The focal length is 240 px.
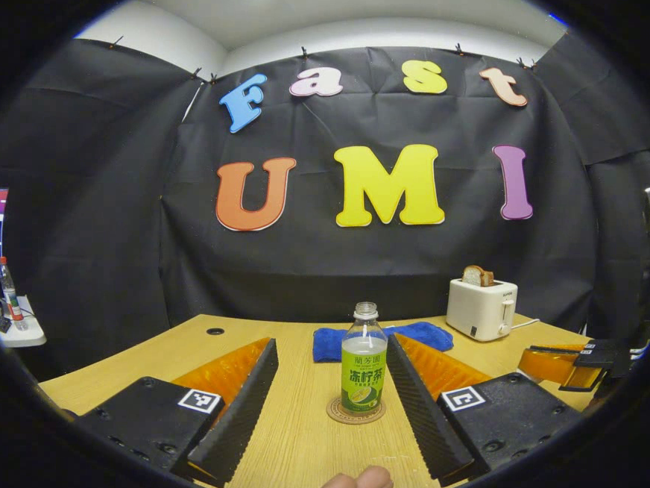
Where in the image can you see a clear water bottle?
(364, 363)

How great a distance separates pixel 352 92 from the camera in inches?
26.64

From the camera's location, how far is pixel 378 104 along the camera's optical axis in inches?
25.68

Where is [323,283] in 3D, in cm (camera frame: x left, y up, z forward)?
(0.6, -12.8, 67.2)

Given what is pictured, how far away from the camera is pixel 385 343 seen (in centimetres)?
24.8

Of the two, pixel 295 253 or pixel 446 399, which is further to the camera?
pixel 295 253

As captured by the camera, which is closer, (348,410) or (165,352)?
(348,410)

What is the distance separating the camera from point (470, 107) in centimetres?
60.8

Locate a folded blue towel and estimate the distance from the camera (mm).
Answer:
[427, 333], 496 mm

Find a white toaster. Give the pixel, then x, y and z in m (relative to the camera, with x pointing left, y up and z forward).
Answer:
[481,307], at (-0.363, -0.171, 0.443)

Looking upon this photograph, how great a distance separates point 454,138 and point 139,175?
111.0cm

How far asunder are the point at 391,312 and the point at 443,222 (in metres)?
0.338

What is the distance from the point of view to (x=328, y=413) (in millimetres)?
260

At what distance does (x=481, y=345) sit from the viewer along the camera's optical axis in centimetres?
41.5

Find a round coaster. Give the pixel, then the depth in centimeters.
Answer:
(339,414), 25.4 centimeters

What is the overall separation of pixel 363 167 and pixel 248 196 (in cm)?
37.9

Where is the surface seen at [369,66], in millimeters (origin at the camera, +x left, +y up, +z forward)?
(-172, 796, 671)

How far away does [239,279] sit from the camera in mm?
711

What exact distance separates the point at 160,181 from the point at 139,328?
24.26 inches

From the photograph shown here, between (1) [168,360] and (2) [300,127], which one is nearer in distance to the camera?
(1) [168,360]

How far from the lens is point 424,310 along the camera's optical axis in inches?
25.79
